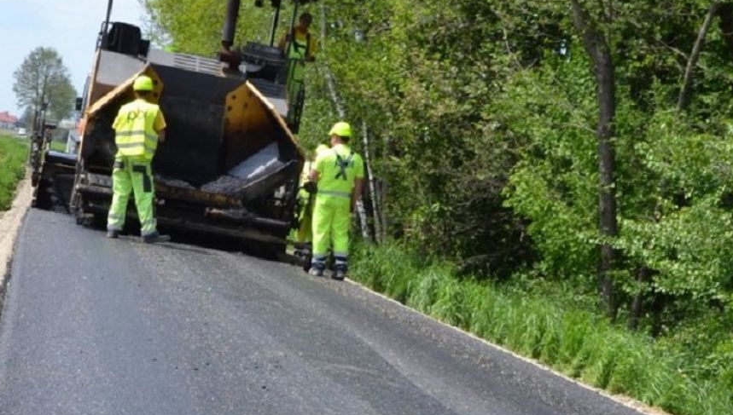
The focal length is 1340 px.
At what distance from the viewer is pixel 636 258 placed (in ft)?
44.2

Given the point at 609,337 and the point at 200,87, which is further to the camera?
the point at 200,87

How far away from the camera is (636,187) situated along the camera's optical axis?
14.9m

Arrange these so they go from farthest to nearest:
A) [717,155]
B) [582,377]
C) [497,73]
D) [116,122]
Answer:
[497,73], [116,122], [717,155], [582,377]

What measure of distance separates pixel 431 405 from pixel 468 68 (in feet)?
36.7

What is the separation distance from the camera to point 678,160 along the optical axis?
11997 millimetres

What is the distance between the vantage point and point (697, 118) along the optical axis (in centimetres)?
1412

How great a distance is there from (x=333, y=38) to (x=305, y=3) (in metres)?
3.45

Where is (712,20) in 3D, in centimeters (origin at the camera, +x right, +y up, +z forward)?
(375, 203, 1447)

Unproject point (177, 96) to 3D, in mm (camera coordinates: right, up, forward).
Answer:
(-2038, 1193, 14447)

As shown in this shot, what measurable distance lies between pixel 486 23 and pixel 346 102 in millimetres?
2447

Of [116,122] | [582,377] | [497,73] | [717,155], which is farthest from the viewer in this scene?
[497,73]

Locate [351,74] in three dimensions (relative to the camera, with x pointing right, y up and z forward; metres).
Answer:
(-0.21, 1.82, 18.29)

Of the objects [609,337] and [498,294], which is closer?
[609,337]

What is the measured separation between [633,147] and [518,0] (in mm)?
2269

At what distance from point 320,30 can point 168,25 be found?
1815cm

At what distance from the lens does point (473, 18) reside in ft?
58.1

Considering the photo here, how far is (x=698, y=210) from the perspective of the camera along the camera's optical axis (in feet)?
37.6

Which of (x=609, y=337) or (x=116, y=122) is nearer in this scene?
(x=609, y=337)

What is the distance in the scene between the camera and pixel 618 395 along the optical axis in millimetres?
9247

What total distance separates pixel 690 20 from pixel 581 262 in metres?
3.20

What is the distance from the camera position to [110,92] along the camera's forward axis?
14.4m

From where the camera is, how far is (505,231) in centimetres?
1948
